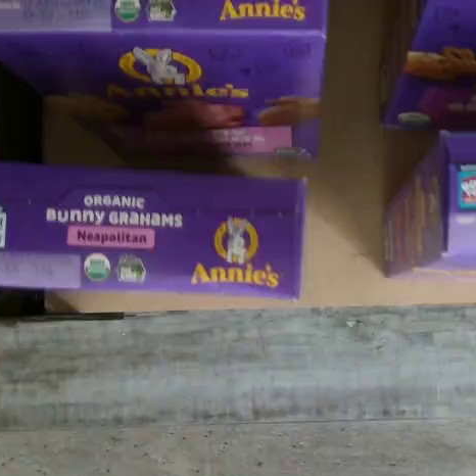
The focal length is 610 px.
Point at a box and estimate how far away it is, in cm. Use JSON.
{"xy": [160, 76], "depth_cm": 26.9}
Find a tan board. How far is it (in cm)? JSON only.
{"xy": [365, 160], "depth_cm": 42.5}
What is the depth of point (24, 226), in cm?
22.4
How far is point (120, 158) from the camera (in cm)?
44.1
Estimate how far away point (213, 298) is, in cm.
42.0
